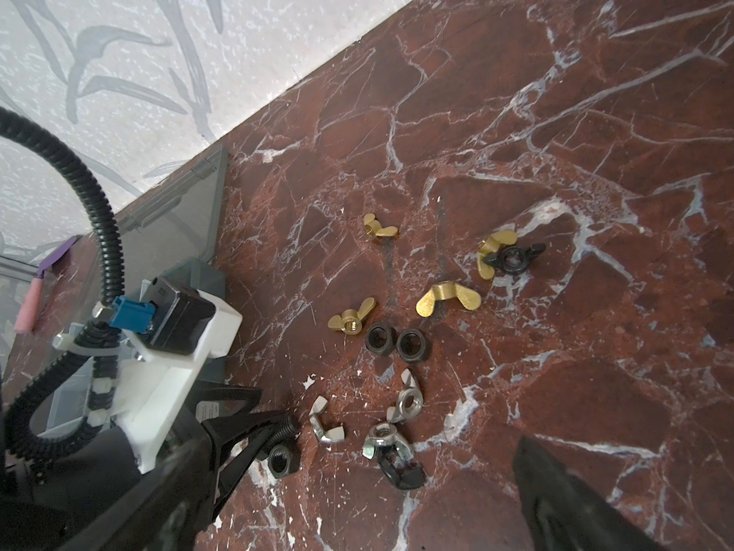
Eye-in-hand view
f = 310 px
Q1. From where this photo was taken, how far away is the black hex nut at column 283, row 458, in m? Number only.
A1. 0.261

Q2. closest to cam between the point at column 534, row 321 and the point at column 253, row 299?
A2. point at column 534, row 321

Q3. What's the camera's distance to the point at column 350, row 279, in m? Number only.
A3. 0.298

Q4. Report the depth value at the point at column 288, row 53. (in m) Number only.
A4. 0.452

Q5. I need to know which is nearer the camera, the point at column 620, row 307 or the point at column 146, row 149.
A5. point at column 620, row 307

